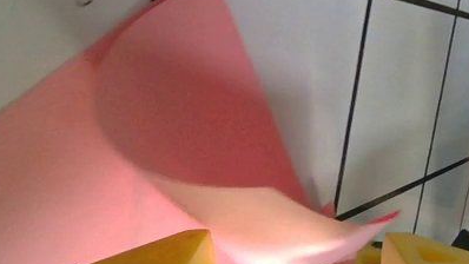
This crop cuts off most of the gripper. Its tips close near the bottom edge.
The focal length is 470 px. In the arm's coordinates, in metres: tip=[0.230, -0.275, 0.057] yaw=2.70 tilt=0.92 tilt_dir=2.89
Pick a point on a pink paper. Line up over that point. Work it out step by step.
Pink paper: pixel (147, 140)
Going straight down, the gripper lands at: (152, 181)
Error right in the picture: about 0.000 m
Error up in the picture: about 0.012 m
Picture right, in the arm's axes = (cos(yaw), sin(yaw)) = (cos(2.70), sin(2.70)) = (-0.904, 0.427)
Picture up, in the arm's axes = (-sin(yaw), cos(yaw)) = (-0.427, -0.904)
Move = error right * picture right + error up * picture up = 0.000 * (-0.904, 0.427) + 0.012 * (-0.427, -0.904) = (-0.005, -0.011) m
Goal = tip + move = (0.230, -0.275) + (-0.005, -0.011) = (0.225, -0.286) m
Distance to move = sqrt((-0.005)^2 + (-0.011)^2) = 0.012 m
Already lined up (within 0.02 m)? 0.012 < 0.02, so yes
